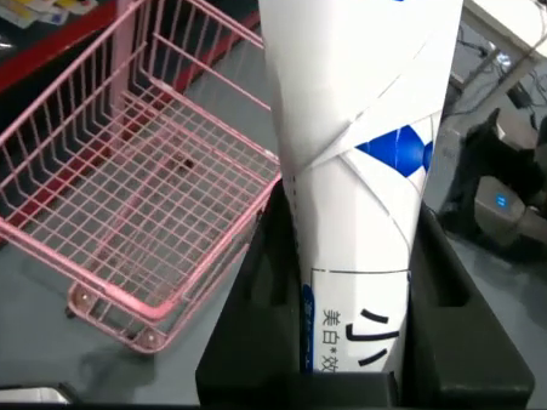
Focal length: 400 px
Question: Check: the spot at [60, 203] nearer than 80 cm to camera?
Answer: no

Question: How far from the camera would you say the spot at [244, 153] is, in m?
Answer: It's roughly 1.416 m from the lens.

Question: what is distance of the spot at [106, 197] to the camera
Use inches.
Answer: About 51.1 in from the camera.

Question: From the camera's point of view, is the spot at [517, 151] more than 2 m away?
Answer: no

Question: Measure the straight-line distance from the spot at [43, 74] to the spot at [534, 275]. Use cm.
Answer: They're about 181.1 cm apart.

